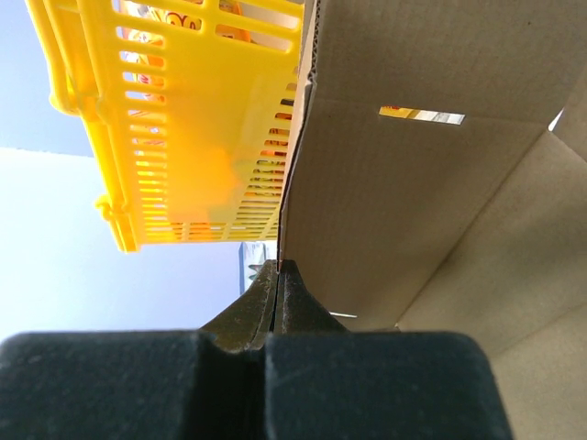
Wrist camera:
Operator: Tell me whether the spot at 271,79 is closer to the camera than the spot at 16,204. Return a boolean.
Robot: true
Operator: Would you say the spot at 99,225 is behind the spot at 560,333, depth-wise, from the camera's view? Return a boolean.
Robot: true
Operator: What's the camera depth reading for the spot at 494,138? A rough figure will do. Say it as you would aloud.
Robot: one hundred forty millimetres
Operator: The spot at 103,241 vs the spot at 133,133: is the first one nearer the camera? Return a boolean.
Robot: false
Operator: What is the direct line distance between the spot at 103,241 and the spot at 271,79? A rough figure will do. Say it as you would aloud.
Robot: seven hundred twenty-five millimetres
